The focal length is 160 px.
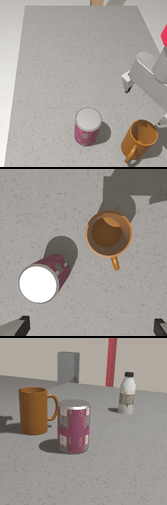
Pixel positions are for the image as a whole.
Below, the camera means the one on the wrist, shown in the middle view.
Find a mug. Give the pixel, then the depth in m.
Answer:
[109, 235], 0.352 m

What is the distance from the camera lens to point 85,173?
34.1 cm

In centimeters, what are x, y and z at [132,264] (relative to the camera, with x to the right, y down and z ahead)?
(11.4, 2.9, 36.0)

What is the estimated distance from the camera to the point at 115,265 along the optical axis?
267mm

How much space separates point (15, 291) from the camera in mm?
403

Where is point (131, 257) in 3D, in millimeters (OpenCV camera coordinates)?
(112, 12, 358)

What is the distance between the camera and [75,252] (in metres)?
0.37

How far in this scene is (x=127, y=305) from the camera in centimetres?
37.6

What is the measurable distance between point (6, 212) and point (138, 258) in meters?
0.33

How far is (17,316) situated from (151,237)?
389mm

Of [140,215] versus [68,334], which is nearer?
[140,215]

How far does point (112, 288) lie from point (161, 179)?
26.7 cm

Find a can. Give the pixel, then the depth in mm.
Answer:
(44,278), 271 mm

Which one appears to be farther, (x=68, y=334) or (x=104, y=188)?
(x=68, y=334)

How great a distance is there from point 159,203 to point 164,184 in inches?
1.52

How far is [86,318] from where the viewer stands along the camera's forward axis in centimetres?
39.3

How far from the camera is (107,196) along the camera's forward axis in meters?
0.34

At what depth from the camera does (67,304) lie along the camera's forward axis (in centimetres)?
39.3
